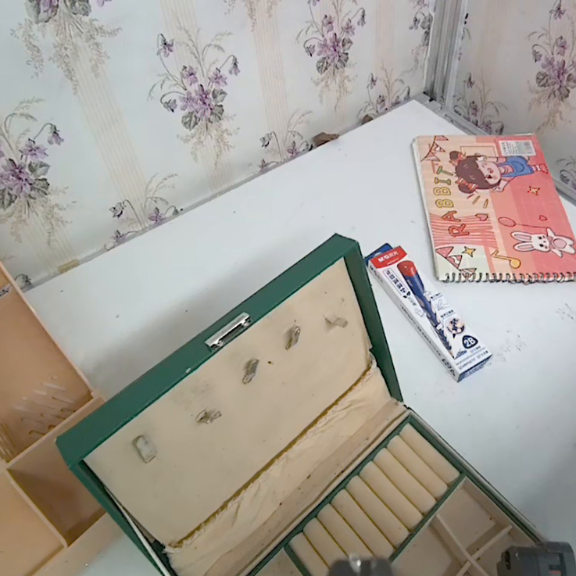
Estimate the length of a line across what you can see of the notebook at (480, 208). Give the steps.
Real size: about 19.3 cm
Opposite edges: (425, 211), (562, 205)
Apparent size = sqrt((562 - 425)^2 + (211 - 205)^2) = 137 px
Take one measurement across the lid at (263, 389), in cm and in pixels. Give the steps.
Real size: about 22.7 cm
Opposite edges: (112, 498), (376, 309)
Apparent size = sqrt((376 - 112)^2 + (498 - 309)^2) = 325 px
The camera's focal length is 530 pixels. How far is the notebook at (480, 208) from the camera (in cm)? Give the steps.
Depth = focal length * real size / apparent size = 530 * 19.3 / 137 = 74.7 cm
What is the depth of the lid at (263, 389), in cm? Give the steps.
Depth = focal length * real size / apparent size = 530 * 22.7 / 325 = 37.0 cm
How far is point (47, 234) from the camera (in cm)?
64.9
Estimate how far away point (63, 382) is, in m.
0.553
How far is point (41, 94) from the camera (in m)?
0.567
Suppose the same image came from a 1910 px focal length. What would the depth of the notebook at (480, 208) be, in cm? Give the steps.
Depth = focal length * real size / apparent size = 1910 * 19.3 / 137 = 269.1 cm
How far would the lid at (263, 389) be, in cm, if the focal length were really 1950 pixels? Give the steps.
Depth = focal length * real size / apparent size = 1950 * 22.7 / 325 = 136.2 cm
